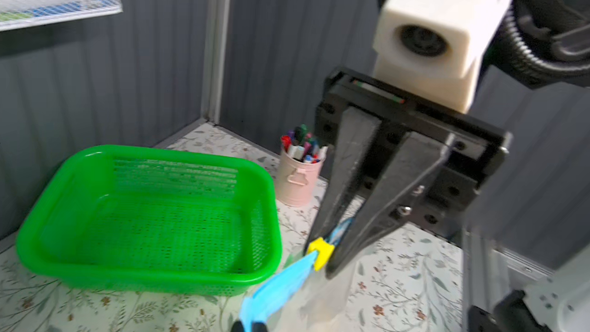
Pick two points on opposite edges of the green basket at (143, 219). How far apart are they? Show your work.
Real size ≈ 37.4 cm
Opposite edges: (29, 212), (278, 226)
Size in the image = sqrt((278 - 29)^2 + (226 - 212)^2) = 249 px
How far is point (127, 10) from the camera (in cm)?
57.4
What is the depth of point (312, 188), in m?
0.676
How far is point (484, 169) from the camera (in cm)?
15.3
